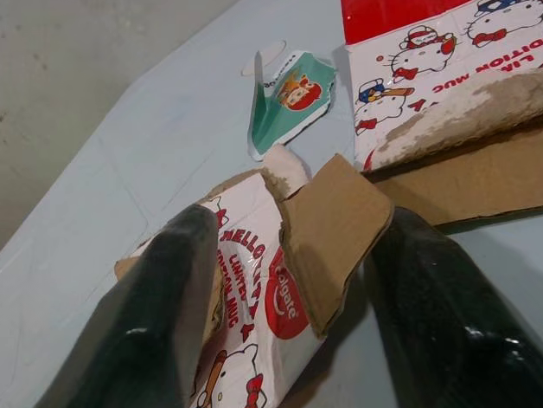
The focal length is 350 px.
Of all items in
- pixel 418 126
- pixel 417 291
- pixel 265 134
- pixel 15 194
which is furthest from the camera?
pixel 15 194

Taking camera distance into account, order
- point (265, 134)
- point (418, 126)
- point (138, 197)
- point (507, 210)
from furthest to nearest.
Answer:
point (138, 197) > point (265, 134) > point (418, 126) > point (507, 210)

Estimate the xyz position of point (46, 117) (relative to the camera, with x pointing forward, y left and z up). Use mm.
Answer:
(845, 548, 211)

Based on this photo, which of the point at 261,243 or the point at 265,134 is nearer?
the point at 261,243

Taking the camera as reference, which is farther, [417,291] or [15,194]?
[15,194]

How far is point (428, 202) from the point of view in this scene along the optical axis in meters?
0.110

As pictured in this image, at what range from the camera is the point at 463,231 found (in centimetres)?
10.1

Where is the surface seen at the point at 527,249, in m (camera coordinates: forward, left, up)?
(0.089, -0.065, -0.011)

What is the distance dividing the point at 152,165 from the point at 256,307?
21.7 cm

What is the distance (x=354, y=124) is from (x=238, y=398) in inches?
4.54

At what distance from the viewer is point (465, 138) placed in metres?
0.112

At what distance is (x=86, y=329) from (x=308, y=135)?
0.147 meters

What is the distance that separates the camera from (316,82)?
0.690 ft

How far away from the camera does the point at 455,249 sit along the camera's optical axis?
7.3 centimetres

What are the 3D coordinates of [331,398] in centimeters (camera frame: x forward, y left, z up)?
(9.0, -1.5, -5.0)

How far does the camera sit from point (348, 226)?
3.79 inches

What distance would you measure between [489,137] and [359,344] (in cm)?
7.8

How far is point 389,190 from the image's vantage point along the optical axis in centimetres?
12.2

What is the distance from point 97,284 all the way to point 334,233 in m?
0.175

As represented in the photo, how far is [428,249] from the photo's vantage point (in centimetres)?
7.3

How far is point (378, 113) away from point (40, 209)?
0.493 metres

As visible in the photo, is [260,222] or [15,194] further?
[15,194]

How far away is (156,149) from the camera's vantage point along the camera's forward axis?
322mm
